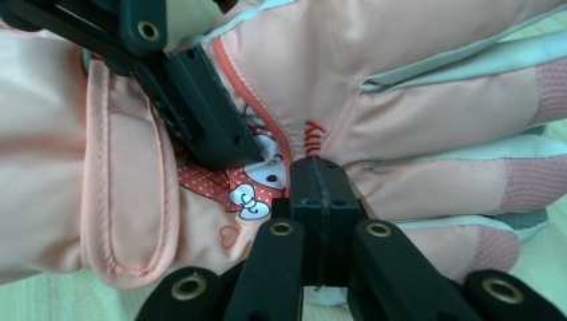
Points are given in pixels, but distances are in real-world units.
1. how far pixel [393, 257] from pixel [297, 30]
Around 0.087 meters
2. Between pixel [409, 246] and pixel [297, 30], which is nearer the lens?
Pixel [409, 246]
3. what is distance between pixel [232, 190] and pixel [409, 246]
Around 0.081 meters
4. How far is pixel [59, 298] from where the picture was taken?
Around 0.130 meters
